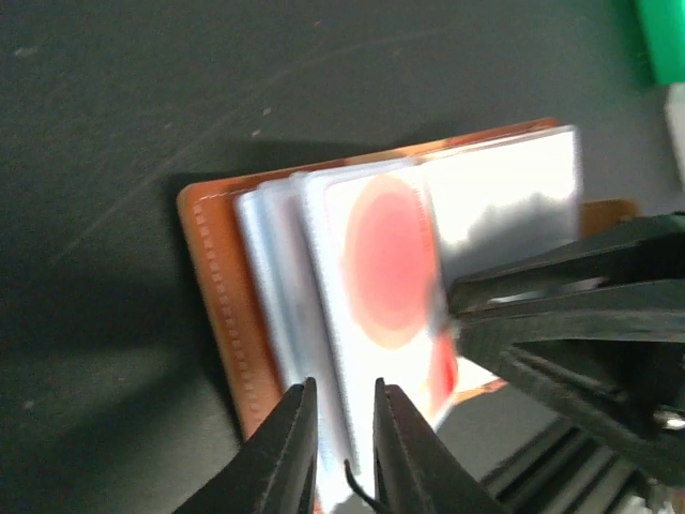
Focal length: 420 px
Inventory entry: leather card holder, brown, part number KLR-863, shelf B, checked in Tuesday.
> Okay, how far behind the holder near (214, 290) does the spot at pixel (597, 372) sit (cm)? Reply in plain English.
4.0 cm farther.
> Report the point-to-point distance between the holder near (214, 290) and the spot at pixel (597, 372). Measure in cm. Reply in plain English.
approx 12.9 cm
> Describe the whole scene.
An open brown wallet-like holder with stitched edges lies on a dark, scuffed surface, with pale cards or clear sleeves inside it. One of them shows a reddish oval marking. Dark gripper parts reach in from the right and bottom, and something bright green shows at the top right corner.
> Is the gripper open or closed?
It looks partly open.
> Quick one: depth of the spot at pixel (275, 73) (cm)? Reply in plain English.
About 12.4 cm.
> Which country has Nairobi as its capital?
Nairobi is the capital of Kenya.
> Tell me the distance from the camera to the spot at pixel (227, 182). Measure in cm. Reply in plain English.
I'd say 10.6 cm.
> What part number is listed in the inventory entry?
The part number listed is KLR-863.
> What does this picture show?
It shows a robot gripper over a brown stitched holder with pale cards or sleeves in it, resting on a dark surface.
